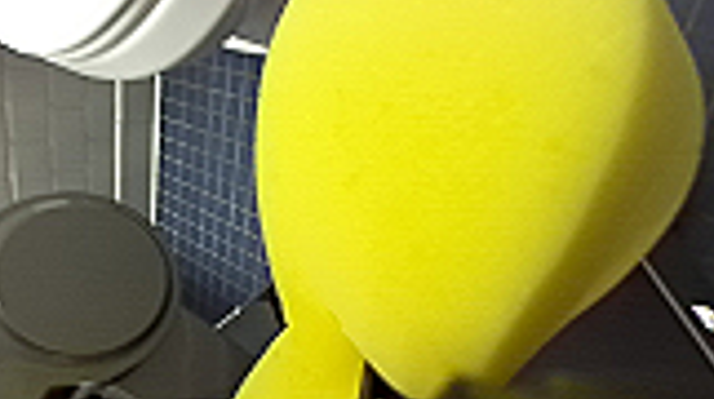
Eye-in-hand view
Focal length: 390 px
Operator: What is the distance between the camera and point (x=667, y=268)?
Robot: ~0.312 m.
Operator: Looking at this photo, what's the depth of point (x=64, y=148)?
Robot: ~0.829 m.
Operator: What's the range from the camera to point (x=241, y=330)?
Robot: ~0.589 m.
